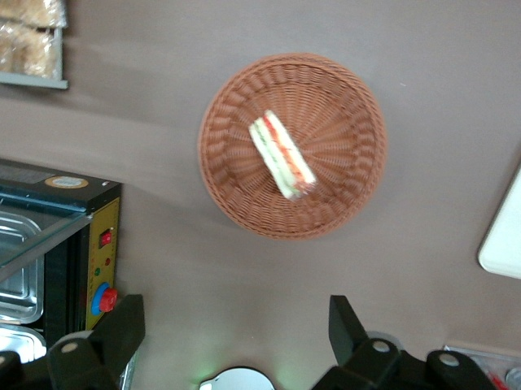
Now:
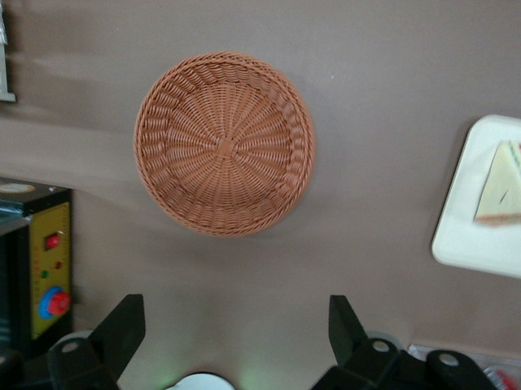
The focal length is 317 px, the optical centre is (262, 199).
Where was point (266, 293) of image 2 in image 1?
[312, 293]
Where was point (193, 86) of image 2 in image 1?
[262, 85]
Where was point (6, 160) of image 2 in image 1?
[53, 150]
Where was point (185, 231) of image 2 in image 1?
[237, 230]
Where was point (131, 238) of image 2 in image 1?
[180, 235]
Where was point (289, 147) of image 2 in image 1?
[354, 153]
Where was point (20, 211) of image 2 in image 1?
[83, 209]
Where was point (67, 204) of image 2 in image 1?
[118, 199]
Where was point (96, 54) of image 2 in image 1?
[158, 43]
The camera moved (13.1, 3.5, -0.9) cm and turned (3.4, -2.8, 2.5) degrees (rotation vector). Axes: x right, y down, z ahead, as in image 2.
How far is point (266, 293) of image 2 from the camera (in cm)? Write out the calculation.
In image 1: (312, 293)
Lens distortion: small
With the camera's turn undone = (312, 293) rotated by (-3.4, 2.8, -2.5) degrees = (334, 312)
Disparity in x = 334 - 266 = 68 px
Pixels from centre = 334 - 262 = 72 px
Depth = (focal length * move right - pixels from centre * move ahead) / disparity = (317 * 13.1 - 72 * (-0.9)) / 68 = (4152.7 - (-64.8)) / 68 = 4217.5 / 68 = 62.0 cm
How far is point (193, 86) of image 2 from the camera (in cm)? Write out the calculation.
In image 1: (262, 85)
Lens distortion: small
With the camera's turn undone = (262, 85) rotated by (-3.4, 2.8, -2.5) degrees = (273, 106)
Disparity in x = 273 - 193 = 80 px
Pixels from centre = 273 - 262 = 11 px
Depth = (focal length * move right - pixels from centre * move ahead) / disparity = (317 * 13.1 - 11 * (-0.9)) / 80 = (4152.7 - (-9.9)) / 80 = 4162.6 / 80 = 52.0 cm
